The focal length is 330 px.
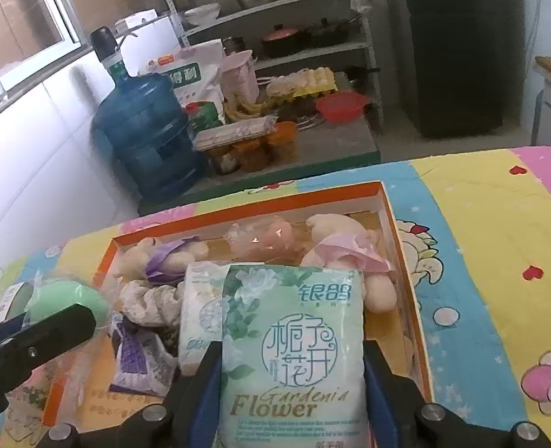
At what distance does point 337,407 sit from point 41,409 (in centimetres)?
27.1

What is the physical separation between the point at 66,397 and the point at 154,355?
116mm

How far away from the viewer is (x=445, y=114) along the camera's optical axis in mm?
1681

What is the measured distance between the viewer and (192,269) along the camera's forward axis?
0.219 meters

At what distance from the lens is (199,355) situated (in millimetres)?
179

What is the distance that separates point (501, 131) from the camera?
1692mm

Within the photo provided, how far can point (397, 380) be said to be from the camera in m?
0.087

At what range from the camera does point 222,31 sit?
1.818 meters

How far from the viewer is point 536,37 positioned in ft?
3.834

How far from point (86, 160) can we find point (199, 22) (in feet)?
3.948

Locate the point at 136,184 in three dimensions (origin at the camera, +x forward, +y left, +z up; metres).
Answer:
(1.112, 0.496, 0.148)

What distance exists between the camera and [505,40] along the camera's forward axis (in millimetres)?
1329

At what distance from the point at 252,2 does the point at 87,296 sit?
1959 millimetres

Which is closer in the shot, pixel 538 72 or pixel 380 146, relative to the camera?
pixel 538 72

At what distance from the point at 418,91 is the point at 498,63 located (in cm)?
54.9

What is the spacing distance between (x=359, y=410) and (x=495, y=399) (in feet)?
0.448

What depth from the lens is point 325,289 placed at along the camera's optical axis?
113mm

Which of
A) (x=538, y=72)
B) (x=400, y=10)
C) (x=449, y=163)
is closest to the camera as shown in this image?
(x=449, y=163)

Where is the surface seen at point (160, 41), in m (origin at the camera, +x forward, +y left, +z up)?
(1.438, 0.588, 0.941)

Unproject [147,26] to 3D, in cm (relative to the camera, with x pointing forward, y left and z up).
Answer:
(130.1, 61.7, 95.5)

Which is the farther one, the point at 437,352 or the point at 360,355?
the point at 437,352

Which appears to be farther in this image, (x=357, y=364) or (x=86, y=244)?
(x=86, y=244)

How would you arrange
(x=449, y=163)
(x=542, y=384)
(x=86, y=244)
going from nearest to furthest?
(x=542, y=384), (x=449, y=163), (x=86, y=244)
